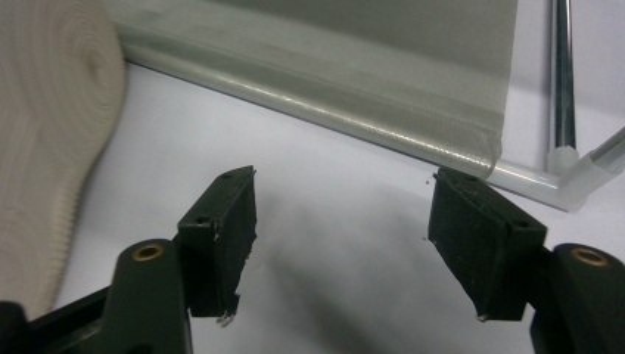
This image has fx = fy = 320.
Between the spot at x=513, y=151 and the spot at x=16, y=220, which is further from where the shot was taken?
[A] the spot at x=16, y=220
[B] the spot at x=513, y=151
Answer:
B
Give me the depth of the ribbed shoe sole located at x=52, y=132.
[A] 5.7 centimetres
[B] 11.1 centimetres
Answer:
B
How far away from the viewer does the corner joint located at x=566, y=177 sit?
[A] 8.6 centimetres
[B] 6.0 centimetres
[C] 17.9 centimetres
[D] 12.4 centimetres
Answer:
D
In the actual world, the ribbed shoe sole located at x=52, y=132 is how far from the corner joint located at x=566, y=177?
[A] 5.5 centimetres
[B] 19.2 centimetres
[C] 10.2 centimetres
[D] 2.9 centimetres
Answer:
B
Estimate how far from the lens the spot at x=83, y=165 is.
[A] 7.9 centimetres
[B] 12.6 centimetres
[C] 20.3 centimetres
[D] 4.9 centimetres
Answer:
B
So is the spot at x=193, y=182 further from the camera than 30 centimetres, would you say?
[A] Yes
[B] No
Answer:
B
